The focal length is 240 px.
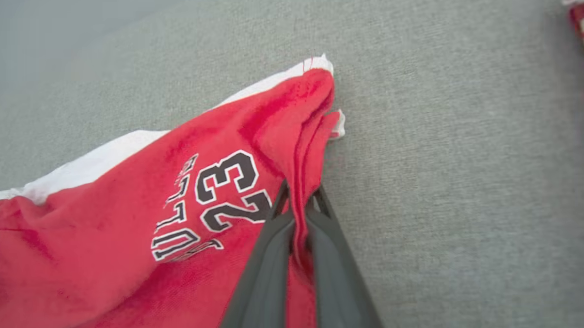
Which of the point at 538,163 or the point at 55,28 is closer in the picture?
the point at 538,163

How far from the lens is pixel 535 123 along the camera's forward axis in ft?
0.404

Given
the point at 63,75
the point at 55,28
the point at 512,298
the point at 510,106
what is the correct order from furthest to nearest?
the point at 55,28 > the point at 63,75 > the point at 510,106 > the point at 512,298

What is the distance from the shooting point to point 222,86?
19.0 centimetres

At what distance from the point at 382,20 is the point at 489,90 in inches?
3.25

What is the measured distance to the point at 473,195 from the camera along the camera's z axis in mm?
123

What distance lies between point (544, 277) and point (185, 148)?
0.653 ft

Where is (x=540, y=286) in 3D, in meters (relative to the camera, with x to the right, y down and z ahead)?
(0.114, 0.056, 0.106)

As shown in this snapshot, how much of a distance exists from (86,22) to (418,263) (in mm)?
826

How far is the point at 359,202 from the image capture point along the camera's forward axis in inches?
5.41

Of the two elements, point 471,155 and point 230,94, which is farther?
point 230,94

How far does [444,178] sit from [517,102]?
59mm

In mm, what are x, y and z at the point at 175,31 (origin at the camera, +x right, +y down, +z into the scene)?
(-118, -134, 240)

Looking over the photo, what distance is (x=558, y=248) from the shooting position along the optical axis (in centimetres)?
10.7

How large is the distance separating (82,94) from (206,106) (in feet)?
0.574

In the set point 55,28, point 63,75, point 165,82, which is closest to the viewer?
point 165,82

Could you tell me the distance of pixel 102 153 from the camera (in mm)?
189

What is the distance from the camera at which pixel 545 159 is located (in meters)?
0.118

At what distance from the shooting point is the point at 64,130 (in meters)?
0.241

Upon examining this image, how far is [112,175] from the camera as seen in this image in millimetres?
155

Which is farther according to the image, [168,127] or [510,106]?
[168,127]

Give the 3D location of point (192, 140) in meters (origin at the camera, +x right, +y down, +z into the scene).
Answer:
(-0.062, -0.014, 0.151)

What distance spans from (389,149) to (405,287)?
0.241 ft
